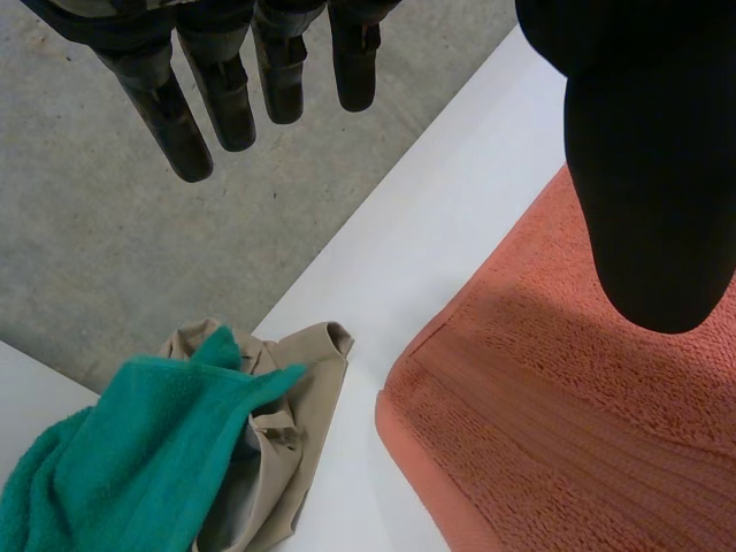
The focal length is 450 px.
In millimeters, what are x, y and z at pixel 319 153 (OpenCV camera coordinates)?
(-69, -174, 620)

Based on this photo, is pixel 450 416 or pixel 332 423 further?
pixel 332 423

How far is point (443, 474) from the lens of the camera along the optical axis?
0.701 ft

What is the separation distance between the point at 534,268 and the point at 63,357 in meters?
0.604

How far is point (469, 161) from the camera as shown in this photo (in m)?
0.435

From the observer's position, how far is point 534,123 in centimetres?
38.2

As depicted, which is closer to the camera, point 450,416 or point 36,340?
point 450,416

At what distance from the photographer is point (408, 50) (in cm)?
62.2

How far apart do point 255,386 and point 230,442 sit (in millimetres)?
56

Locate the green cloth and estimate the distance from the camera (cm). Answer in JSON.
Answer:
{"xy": [128, 450], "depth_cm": 34.7}

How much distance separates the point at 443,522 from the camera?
200 millimetres

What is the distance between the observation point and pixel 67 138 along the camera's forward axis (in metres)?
0.531

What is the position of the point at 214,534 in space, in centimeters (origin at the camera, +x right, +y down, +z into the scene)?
(-9.2, 15.1, 26.5)

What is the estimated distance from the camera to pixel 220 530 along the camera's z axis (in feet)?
0.880

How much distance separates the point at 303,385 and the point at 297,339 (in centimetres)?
4.2

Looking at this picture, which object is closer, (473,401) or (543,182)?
(473,401)

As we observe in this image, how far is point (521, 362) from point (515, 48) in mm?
500

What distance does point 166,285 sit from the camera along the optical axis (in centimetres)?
60.3
